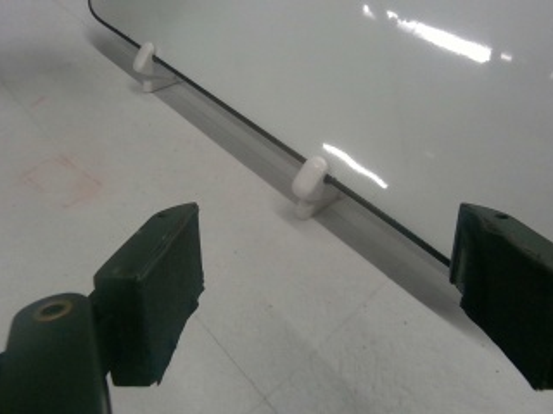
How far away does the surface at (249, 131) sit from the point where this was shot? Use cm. 25.8 centimetres
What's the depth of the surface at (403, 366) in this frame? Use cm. 15.4 centimetres
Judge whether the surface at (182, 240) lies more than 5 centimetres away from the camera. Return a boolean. true
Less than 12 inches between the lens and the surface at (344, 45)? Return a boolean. true
